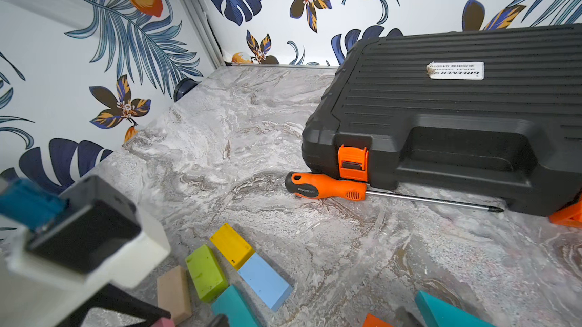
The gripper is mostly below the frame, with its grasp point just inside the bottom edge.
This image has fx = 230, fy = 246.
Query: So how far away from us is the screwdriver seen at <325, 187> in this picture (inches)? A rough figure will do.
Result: About 12 inches.
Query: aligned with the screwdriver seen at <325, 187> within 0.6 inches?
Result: No.
